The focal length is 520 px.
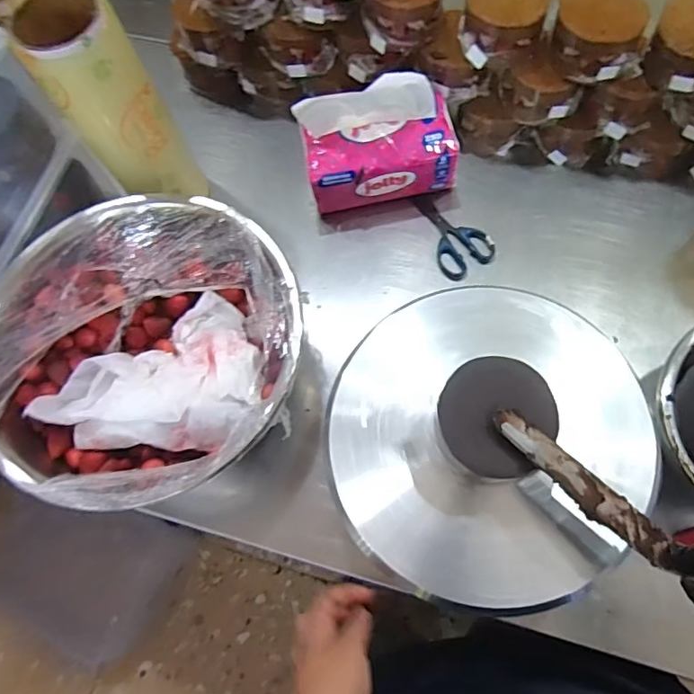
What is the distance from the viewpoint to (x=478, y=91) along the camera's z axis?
672 mm

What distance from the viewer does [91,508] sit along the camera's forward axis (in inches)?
18.76

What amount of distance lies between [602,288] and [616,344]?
0.077 m

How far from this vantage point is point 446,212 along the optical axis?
0.692 meters

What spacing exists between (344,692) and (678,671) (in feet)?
1.113

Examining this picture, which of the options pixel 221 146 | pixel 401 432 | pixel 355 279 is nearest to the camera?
pixel 401 432

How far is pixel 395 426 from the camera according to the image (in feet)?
1.553

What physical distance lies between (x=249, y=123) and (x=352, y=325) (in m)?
0.379

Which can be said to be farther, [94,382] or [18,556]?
[18,556]

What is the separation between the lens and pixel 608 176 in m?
0.695

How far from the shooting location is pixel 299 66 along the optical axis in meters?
0.709

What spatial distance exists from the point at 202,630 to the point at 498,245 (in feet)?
3.444

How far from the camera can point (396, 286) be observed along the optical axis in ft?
2.201

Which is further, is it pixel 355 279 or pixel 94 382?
pixel 355 279

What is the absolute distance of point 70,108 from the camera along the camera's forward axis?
1.816 feet

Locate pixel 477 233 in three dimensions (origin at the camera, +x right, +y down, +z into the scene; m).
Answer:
(0.173, -0.148, 0.675)

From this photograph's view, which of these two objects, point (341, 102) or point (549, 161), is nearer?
point (341, 102)

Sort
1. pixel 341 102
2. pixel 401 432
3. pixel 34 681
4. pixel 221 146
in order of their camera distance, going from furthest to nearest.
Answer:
pixel 34 681, pixel 221 146, pixel 341 102, pixel 401 432

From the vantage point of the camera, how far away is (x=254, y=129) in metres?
0.808

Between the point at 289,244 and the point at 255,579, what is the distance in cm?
83.7

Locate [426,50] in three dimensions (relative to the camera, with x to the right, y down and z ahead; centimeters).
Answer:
(9.9, -36.2, 64.3)

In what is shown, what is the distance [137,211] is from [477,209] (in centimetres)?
41.7

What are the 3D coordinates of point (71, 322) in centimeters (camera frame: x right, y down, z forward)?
(-27.9, -2.4, 55.9)
